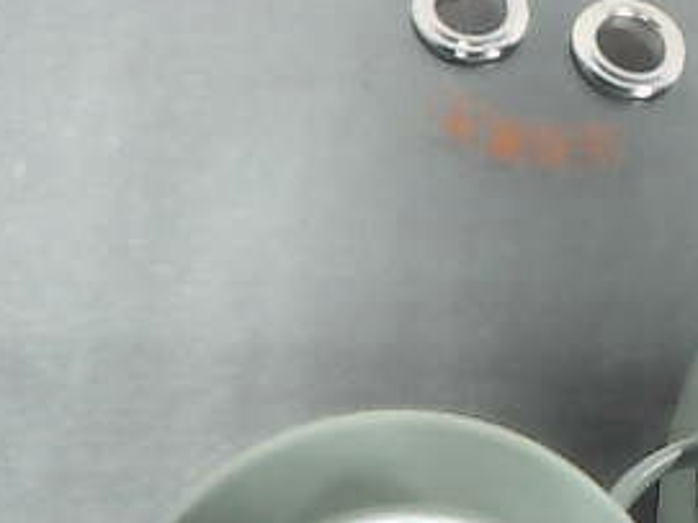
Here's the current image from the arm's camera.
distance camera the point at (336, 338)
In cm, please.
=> roughly 42.6 centimetres
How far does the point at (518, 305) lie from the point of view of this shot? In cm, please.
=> roughly 42.2 centimetres
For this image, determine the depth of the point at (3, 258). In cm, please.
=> roughly 45.3 centimetres
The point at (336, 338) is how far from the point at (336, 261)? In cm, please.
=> roughly 3.0 centimetres
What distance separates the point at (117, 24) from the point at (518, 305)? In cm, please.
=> roughly 19.3 centimetres
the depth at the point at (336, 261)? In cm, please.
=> roughly 43.6 centimetres
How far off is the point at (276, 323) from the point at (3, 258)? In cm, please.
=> roughly 10.7 centimetres
